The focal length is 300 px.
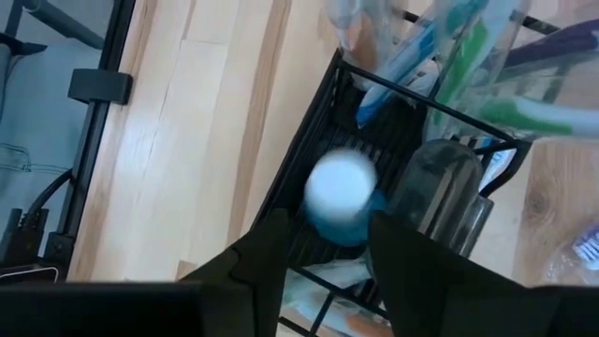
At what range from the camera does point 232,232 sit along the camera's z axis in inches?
8.81

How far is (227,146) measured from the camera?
0.23m

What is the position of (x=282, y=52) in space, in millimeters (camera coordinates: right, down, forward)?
(-14, -88, 230)

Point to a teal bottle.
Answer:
(343, 191)

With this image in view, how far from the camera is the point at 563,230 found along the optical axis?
0.18 m

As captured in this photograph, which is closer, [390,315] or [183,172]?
[390,315]

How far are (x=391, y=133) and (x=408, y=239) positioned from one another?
0.13m

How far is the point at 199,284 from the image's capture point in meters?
0.04

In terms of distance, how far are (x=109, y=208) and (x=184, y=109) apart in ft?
0.34

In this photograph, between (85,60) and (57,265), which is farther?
(85,60)

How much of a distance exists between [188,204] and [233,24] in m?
0.15

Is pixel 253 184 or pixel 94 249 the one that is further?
pixel 94 249

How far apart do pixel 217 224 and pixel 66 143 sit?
1.317ft

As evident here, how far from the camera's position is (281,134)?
0.735 feet

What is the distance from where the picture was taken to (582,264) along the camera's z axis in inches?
6.89

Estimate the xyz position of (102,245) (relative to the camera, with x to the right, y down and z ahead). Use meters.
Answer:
(-0.161, 0.062, 0.246)

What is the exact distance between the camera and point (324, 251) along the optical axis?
7.78 inches

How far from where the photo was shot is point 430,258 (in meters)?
0.07
